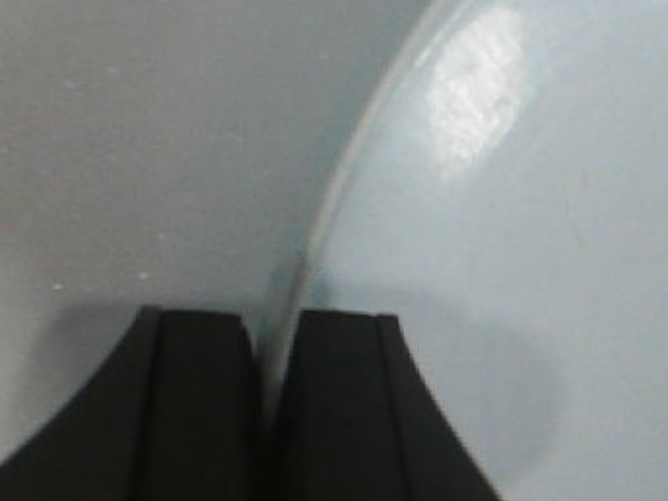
Measure the spot at pixel (202, 245) to the spot at pixel (482, 78), straight line.
1) 2.5cm
2) 0.6cm
3) 1.2cm
4) 5.2cm
4
Say the depth of the spot at pixel (482, 78).
1) 14.2cm
2) 20.9cm
3) 9.6cm
1
Would the spot at pixel (591, 482) be farther from the viewpoint than the spot at pixel (379, 142)?
1) Yes
2) No
1
I need to know which is nearer the camera, the spot at pixel (544, 313) or the spot at pixel (434, 445).
1) the spot at pixel (544, 313)
2) the spot at pixel (434, 445)
2
I want to know how far the spot at pixel (202, 245) is from the camera.
1) 23.0cm
2) 15.6cm
2
What's the depth of the spot at pixel (199, 362) in this frame?
1) 15.2cm
2) 10.5cm
2
Please determine how far apart the spot at pixel (544, 313) and the spot at pixel (591, 482) are.
1) 3.4cm
2) 22.2cm
3) 11.9cm
4) 6.4cm
1
